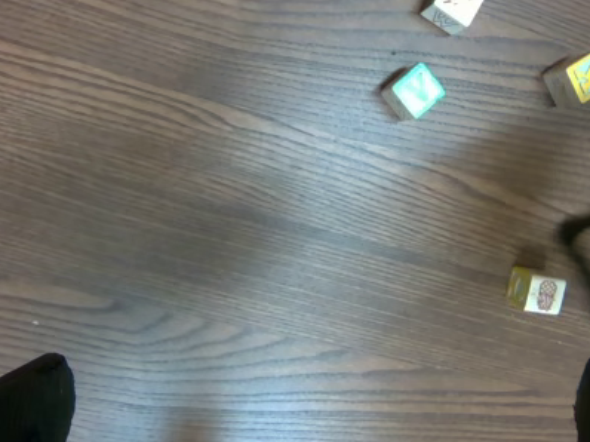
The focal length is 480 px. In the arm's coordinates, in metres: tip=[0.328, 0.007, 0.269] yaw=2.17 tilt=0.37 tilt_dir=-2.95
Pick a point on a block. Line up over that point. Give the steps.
Block: at (452, 8)
Spot straight below the gripper: (259, 213)
Offset right in the picture ≈ 0.133 m
Offset up in the picture ≈ 0.149 m
Picture right, in the arm's axes = (cos(yaw), sin(yaw)) = (cos(2.17), sin(2.17)) = (-0.564, 0.826)
Picture up, in the arm's axes = (-sin(yaw), cos(yaw)) = (-0.826, -0.564)
Move = offset right * picture right + offset up * picture up = 0.133 * (-0.564, 0.826) + 0.149 * (-0.826, -0.564) = (-0.198, 0.026) m
Goal = tip + move = (0.328, 0.007) + (-0.198, 0.026) = (0.130, 0.033) m
Length of the move = sqrt((-0.198)^2 + 0.026^2) = 0.200 m
Lined up already (within 0.02 m)? 0.200 >= 0.02, so no
